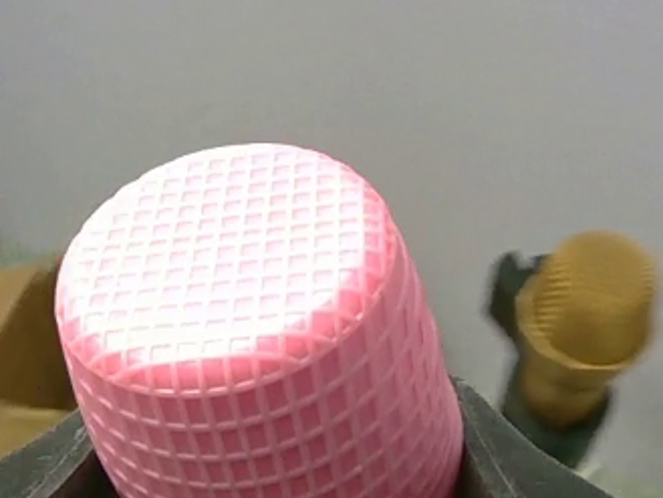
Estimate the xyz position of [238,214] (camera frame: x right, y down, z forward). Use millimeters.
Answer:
(-10, -4, 93)

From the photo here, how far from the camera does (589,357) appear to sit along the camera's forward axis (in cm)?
31.9

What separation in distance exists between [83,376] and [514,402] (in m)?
0.31

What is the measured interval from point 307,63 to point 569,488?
1.737 ft

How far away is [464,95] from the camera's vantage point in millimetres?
554

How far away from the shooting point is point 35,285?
648 millimetres

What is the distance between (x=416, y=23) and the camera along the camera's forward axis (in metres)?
0.54

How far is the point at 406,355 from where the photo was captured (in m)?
0.09

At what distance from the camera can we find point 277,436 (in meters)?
0.09

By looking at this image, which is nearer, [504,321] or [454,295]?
[504,321]

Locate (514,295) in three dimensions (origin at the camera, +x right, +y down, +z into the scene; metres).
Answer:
(0.080, 0.020, 0.380)

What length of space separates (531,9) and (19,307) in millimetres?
404

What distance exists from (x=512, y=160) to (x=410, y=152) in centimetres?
7.3

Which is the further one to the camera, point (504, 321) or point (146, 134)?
point (146, 134)

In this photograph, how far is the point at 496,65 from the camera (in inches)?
20.91

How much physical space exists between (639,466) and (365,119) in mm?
337

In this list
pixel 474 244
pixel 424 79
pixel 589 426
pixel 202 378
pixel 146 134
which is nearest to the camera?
pixel 202 378

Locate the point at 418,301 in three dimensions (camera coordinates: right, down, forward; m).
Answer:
(0.010, 0.006, 0.096)

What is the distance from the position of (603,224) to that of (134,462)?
50.6 centimetres

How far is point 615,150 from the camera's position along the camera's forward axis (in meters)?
0.53

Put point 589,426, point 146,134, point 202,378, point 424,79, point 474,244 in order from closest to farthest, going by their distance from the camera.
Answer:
point 202,378
point 589,426
point 424,79
point 474,244
point 146,134

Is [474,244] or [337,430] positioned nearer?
[337,430]

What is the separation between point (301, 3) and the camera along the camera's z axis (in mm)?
574
